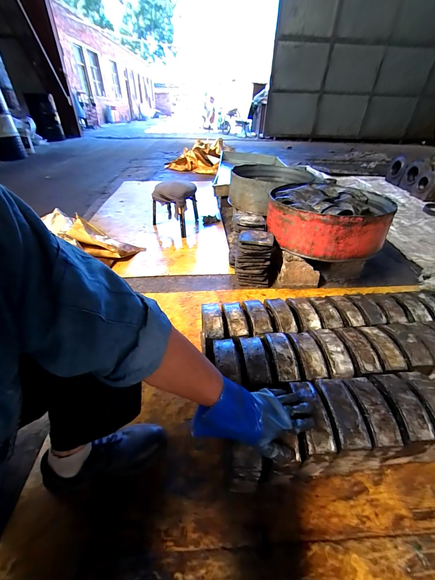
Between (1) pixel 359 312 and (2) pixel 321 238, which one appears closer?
(1) pixel 359 312

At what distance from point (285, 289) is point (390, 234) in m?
1.110

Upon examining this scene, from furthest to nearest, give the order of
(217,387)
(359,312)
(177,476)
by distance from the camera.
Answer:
(359,312) → (177,476) → (217,387)

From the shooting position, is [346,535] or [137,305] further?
[346,535]

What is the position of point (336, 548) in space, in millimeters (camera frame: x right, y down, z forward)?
(246, 536, 502)

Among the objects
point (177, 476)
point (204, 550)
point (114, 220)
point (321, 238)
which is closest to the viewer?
point (204, 550)

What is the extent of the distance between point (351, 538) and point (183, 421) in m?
0.455

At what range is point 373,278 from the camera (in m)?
1.343

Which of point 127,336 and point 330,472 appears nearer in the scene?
point 127,336

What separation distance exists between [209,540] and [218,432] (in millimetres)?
283

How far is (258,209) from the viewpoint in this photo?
1.498 meters

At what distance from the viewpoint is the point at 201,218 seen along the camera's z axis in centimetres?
186.6

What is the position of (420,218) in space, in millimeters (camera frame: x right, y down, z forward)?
(1721, -609, 2058)

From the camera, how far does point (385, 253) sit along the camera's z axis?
1.532m

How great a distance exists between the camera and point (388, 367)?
663 mm

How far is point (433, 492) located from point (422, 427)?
0.205 m

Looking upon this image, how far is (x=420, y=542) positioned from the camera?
1.686ft

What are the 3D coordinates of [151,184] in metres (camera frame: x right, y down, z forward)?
(-0.693, -1.110, 2.539)

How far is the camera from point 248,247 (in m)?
1.109

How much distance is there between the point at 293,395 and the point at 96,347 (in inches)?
18.26

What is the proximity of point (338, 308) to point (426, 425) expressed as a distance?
38.1 centimetres

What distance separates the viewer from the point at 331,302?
85.9 centimetres

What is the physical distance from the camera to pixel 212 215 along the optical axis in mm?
1923
